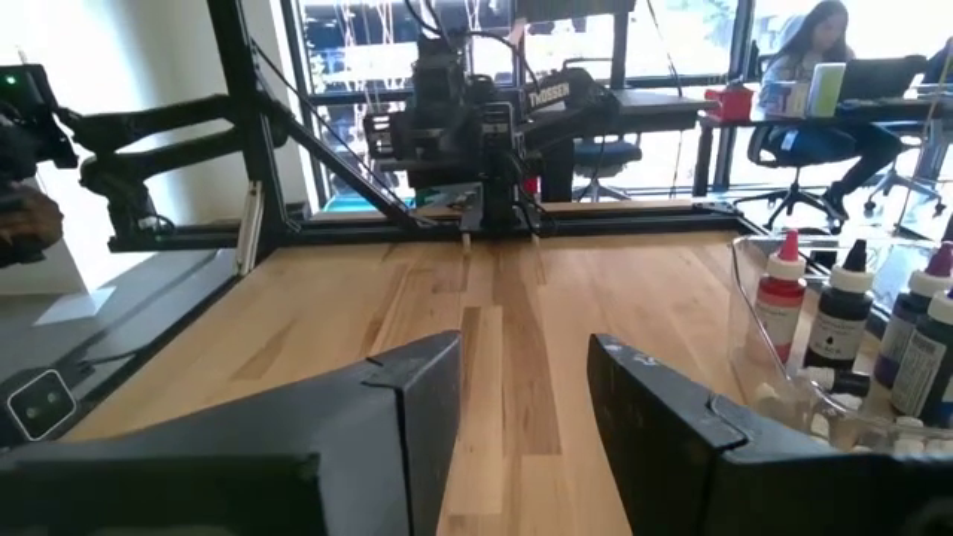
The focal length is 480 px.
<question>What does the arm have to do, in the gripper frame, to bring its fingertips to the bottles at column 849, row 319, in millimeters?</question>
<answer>Go 272 mm right, 111 mm down and 239 mm forward.</answer>
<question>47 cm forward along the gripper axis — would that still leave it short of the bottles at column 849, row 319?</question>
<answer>no</answer>
